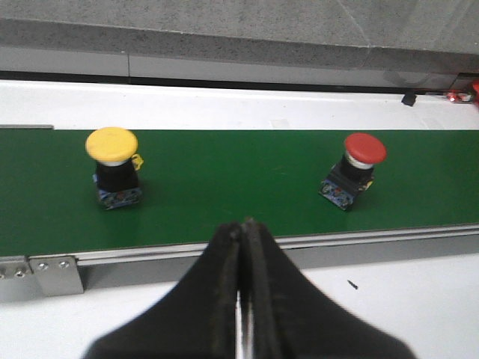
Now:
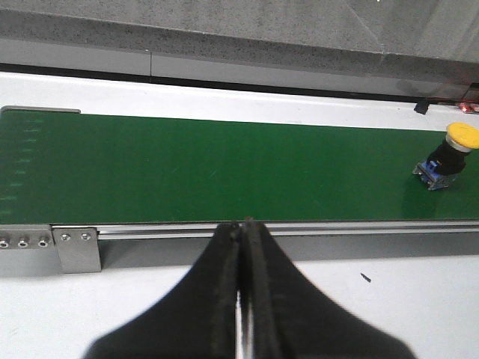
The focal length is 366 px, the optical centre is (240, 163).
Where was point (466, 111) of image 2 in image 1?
[454, 101]
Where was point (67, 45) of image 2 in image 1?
[39, 49]
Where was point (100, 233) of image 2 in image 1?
[80, 260]
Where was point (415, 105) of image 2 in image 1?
[402, 96]
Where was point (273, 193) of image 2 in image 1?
[258, 207]
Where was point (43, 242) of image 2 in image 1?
[19, 273]
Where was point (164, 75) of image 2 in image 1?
[143, 76]
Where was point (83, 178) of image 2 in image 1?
[58, 202]
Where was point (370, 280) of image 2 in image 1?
[357, 287]
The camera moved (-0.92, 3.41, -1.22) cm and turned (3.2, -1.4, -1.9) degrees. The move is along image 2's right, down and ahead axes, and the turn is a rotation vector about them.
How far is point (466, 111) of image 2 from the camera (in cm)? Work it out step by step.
In image 1: (454, 101)
Lens distortion: small
Without the rotation = (454, 101) rotated by (-3.2, 1.4, 1.9) degrees = (466, 128)
Shift in y = 128 - 111 = 17 px
Pixels from centre = 128 - 163 = -35 px
Depth = (focal length * move down - pixels from centre * move ahead) / shift = (366 * 3.41 - (-35) * (-1.22)) / 17 = (1248.06 - 42.7) / 17 = 1205.36 / 17 = 70.9 cm
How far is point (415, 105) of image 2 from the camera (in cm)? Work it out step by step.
In image 1: (402, 96)
Lens distortion: small
Without the rotation = (402, 96) rotated by (-3.2, 1.4, 1.9) degrees = (413, 122)
Shift in y = 122 - 105 = 17 px
Pixels from centre = 122 - 163 = -41 px
Depth = (focal length * move down - pixels from centre * move ahead) / shift = (366 * 3.41 - (-41) * (-1.22)) / 17 = (1248.06 - 50.02) / 17 = 1198.04 / 17 = 70.5 cm
